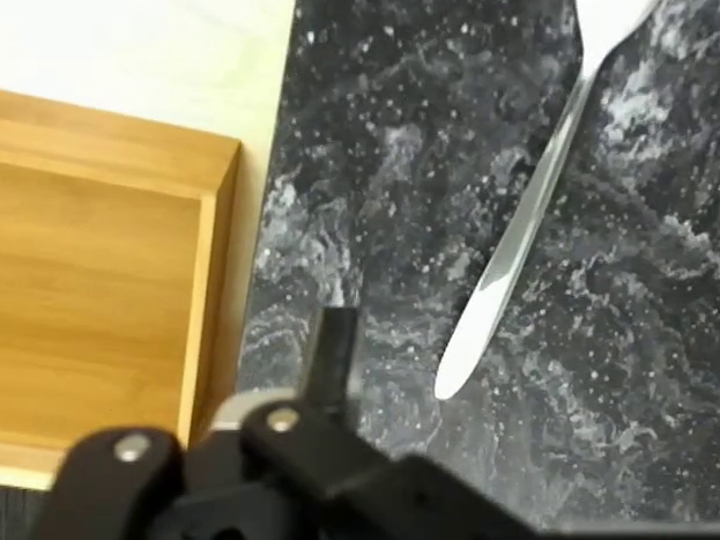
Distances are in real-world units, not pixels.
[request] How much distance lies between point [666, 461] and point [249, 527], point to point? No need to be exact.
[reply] Roughly 24 cm
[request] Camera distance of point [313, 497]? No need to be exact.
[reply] Roughly 10 cm
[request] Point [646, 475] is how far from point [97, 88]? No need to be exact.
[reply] Roughly 30 cm
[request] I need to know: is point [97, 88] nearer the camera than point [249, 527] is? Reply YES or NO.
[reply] NO
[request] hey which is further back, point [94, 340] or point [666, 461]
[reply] Point [94, 340]
